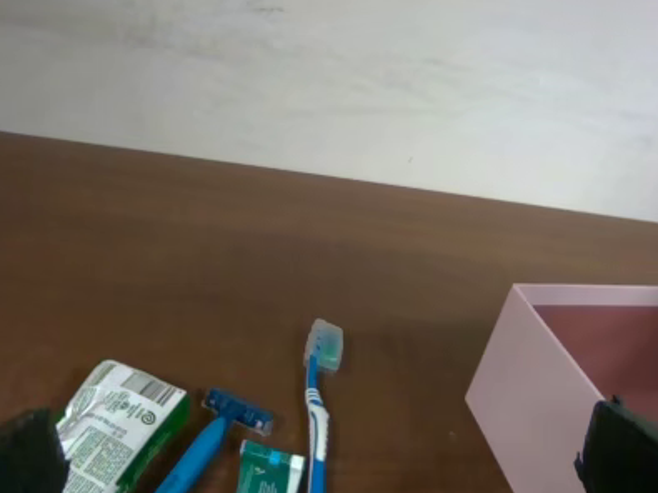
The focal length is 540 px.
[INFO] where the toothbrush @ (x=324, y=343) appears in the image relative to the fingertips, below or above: above
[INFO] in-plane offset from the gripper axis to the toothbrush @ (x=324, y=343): 0.3 centimeters left, 14.4 centimeters down
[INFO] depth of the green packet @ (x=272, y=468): 27.1 centimeters
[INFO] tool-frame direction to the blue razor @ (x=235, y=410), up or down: down
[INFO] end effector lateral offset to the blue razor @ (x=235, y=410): 5.1 centimeters left
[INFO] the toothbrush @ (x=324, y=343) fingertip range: 26.3 centimeters
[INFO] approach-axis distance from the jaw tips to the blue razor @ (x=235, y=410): 15.7 centimeters
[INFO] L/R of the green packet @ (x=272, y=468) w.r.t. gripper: left
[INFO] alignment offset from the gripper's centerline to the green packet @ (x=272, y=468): 2.8 centimeters left, 14.9 centimeters down
